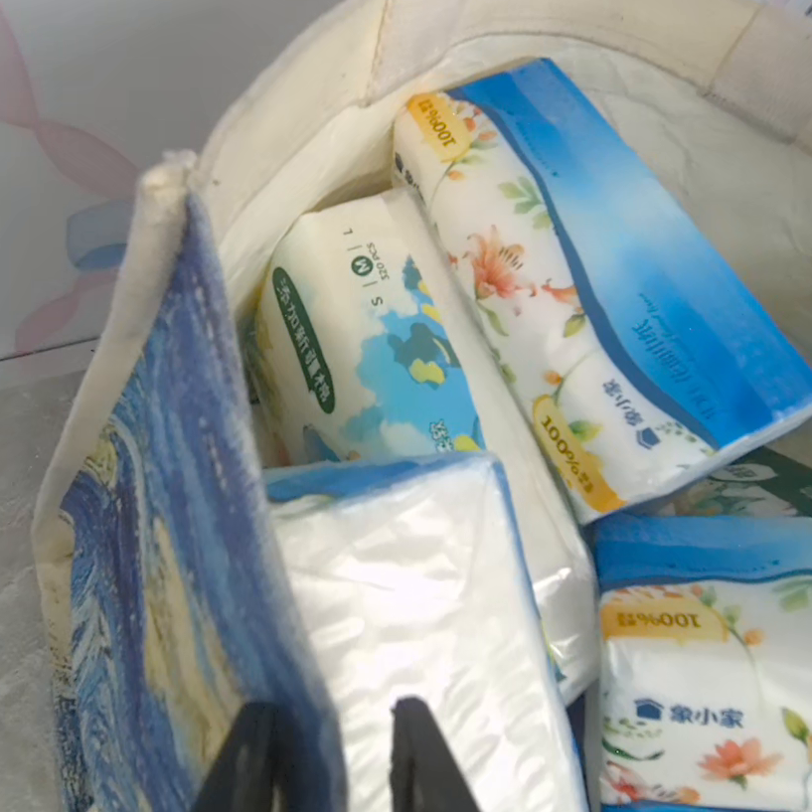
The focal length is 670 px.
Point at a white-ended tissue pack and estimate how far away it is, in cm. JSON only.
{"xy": [650, 366], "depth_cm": 17.7}
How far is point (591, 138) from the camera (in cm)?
21.2
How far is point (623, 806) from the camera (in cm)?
16.7
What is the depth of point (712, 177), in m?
0.27
